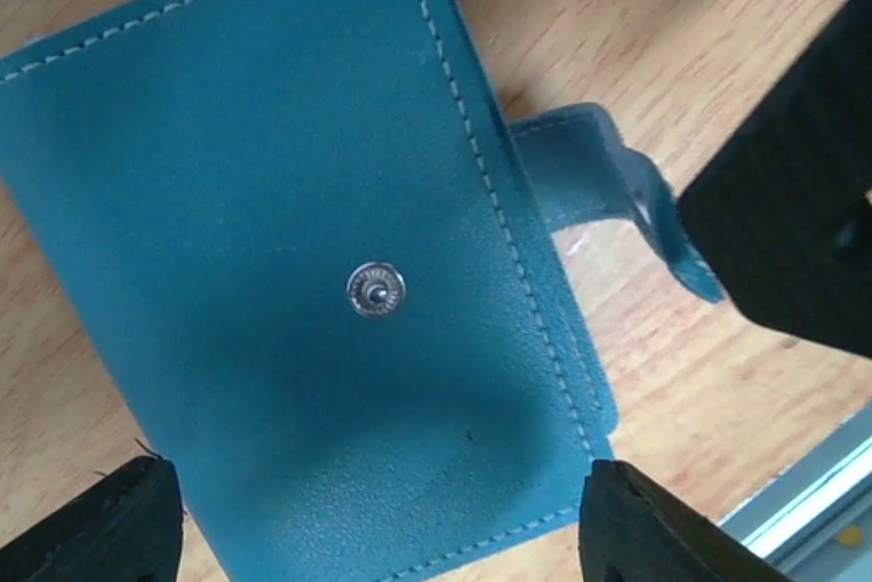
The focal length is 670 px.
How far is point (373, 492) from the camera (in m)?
0.111
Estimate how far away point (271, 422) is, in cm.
10.7
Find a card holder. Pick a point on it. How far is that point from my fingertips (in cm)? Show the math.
Where the fingertips would meet: at (379, 498), depth ≈ 9.5 cm
Card holder: at (262, 169), depth ≈ 9.8 cm
Ahead = object depth - fingertip depth = 9.8 - 9.5 = 0.3 cm
Right of the fingertips ≈ -1.7 cm
Down from the fingertips ≈ -4.7 cm
Total distance = √(ahead² + right² + down²) = √(0.3² + (-1.7)² + (-4.7)²) = 5.0 cm
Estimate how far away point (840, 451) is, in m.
0.158
